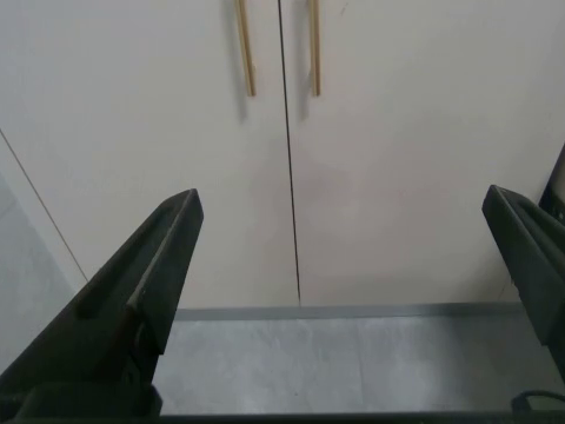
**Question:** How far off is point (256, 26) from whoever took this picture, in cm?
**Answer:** 45.7

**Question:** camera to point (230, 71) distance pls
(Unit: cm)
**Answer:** 49.1

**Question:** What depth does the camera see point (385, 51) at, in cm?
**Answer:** 46.5

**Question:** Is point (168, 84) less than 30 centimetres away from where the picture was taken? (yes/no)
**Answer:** no

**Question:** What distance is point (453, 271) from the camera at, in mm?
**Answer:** 706

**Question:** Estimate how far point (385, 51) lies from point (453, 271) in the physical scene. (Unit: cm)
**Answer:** 44.4

